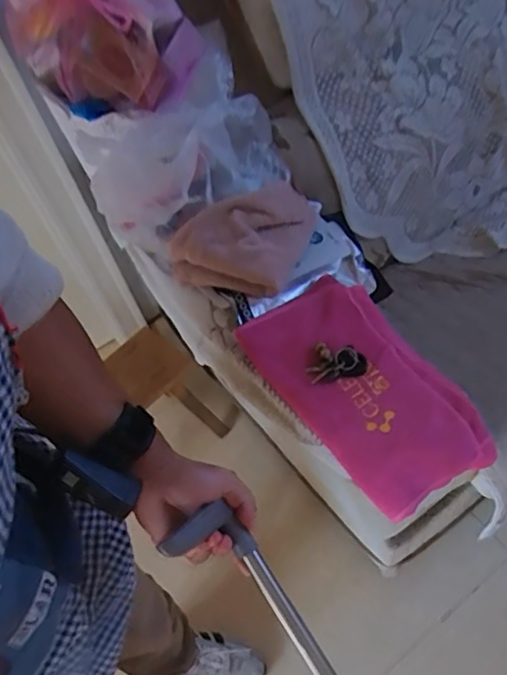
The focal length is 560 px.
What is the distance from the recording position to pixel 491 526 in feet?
3.02

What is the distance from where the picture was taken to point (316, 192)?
0.92 m

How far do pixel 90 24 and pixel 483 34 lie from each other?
0.61 m

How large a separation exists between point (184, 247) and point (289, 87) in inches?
12.34

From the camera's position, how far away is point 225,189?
2.668 feet

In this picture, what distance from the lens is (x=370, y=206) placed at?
1.00 metres

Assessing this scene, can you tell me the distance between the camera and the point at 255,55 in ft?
2.94

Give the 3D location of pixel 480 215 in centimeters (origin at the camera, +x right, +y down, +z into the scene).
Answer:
(45.1, -23.9, 110.1)

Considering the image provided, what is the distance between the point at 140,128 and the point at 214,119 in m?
0.10

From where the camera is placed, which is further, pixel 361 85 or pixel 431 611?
pixel 431 611

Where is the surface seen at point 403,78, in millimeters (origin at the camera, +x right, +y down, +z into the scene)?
(247, -415, 946)

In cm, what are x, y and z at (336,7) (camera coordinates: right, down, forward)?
(12.2, -45.6, 84.3)

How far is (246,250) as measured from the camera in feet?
2.61

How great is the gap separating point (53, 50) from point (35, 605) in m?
0.69

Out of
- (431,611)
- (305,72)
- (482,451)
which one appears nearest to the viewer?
(482,451)

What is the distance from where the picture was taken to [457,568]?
1.09 meters

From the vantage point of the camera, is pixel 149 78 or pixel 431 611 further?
pixel 431 611

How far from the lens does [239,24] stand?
2.874 feet

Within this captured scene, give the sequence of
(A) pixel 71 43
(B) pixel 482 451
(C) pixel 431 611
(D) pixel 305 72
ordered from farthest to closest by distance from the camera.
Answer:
(C) pixel 431 611, (D) pixel 305 72, (A) pixel 71 43, (B) pixel 482 451

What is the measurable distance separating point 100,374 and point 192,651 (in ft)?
2.48

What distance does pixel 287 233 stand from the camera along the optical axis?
824 millimetres

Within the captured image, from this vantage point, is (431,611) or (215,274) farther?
(431,611)

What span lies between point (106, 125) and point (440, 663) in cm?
109.2
